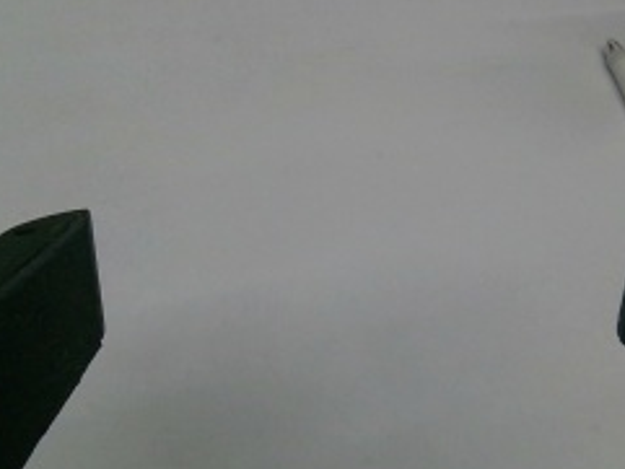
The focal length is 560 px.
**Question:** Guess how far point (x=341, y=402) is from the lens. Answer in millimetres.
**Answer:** 174

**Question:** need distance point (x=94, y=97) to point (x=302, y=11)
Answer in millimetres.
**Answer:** 124

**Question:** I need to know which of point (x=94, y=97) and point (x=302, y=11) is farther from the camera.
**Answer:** point (x=302, y=11)

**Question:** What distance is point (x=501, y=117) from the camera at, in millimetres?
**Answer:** 269

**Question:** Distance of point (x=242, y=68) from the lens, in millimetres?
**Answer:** 265

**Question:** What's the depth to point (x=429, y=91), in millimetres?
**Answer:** 274

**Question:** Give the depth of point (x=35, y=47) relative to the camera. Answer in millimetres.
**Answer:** 253

